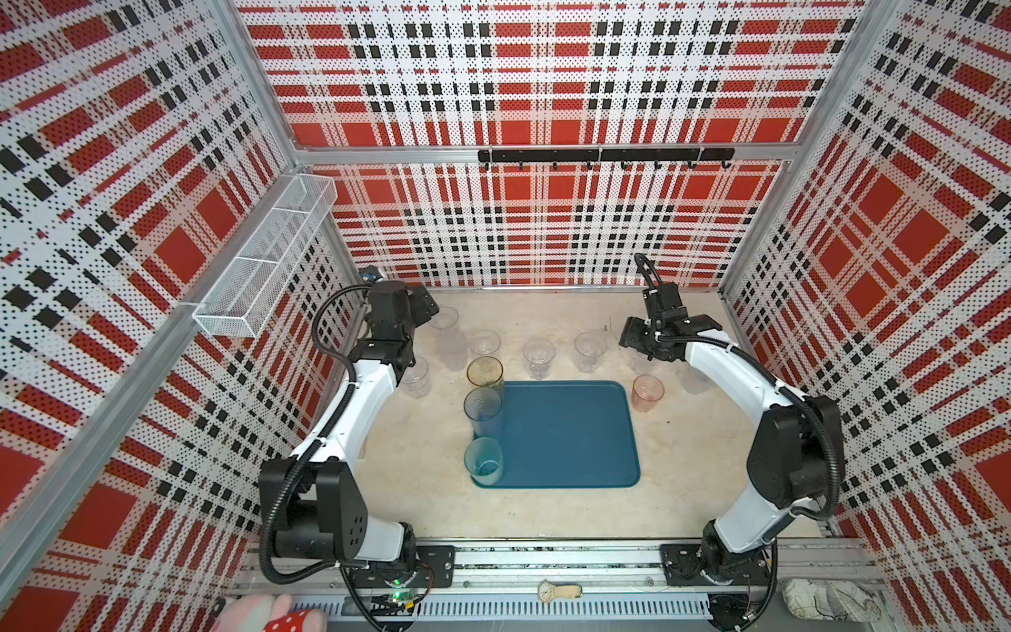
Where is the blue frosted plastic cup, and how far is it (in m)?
(483, 404), 0.893 m
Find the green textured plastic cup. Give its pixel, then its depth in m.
(484, 458), 0.871 m
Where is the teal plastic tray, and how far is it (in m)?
(585, 436), 0.916 m
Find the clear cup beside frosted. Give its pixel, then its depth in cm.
(485, 342), 106.5 cm
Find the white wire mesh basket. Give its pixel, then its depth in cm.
(241, 302), 69.4 cm
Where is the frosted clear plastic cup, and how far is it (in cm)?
(451, 344), 99.2 cm
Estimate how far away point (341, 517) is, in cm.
41.8
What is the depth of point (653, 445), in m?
0.907
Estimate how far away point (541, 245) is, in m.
1.175
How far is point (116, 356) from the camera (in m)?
0.533
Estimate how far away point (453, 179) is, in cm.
98.3
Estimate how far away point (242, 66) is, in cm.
75.5
